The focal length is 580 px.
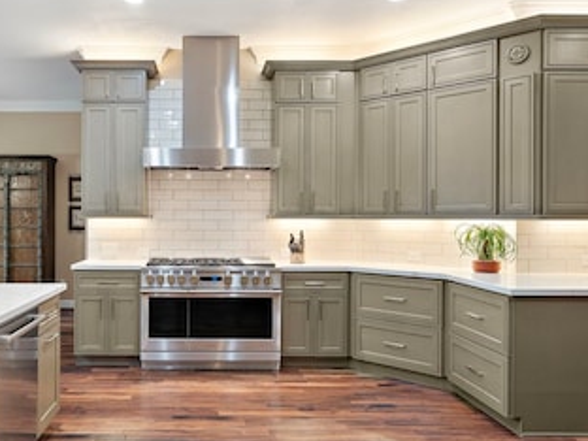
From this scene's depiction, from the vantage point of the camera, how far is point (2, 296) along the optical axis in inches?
110

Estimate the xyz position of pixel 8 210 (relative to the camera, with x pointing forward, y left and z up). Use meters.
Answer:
(6.95, 3.68, 0.14)

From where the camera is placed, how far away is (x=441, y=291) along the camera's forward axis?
453cm

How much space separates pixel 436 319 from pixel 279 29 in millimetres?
2686

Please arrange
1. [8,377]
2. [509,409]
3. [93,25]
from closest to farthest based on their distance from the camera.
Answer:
[8,377] → [509,409] → [93,25]

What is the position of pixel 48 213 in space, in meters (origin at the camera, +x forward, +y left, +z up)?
(7.33, 3.31, 0.09)

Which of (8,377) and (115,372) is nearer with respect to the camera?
(8,377)

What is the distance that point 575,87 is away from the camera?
4.36m

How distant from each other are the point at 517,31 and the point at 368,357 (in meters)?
2.69

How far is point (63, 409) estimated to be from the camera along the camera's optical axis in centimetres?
367

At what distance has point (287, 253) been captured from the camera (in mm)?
5552

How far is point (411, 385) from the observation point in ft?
15.3

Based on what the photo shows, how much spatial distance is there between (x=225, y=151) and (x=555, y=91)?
2.49 metres

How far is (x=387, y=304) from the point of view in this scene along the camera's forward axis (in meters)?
4.82

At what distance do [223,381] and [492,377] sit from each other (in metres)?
1.94

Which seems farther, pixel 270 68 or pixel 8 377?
pixel 270 68

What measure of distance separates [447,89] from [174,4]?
221cm

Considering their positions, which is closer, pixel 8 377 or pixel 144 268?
pixel 8 377

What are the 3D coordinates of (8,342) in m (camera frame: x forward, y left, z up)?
(2.39, 1.27, -0.54)

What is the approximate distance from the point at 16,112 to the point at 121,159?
3346 mm

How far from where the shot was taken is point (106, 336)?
15.7ft

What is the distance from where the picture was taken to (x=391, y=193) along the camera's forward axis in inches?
202

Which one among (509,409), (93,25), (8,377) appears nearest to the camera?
(8,377)
